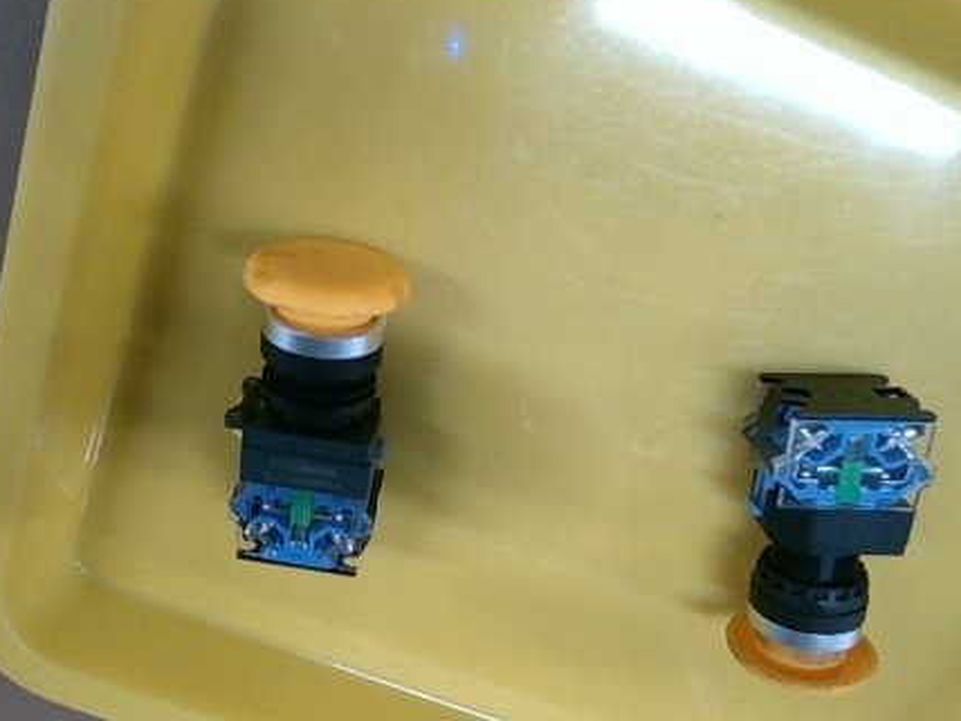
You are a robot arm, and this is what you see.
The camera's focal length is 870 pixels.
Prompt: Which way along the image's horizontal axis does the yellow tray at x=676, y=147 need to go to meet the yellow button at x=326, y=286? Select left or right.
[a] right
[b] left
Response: b

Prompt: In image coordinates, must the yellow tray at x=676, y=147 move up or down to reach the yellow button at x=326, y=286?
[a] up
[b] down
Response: b

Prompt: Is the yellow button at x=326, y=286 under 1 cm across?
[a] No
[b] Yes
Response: a

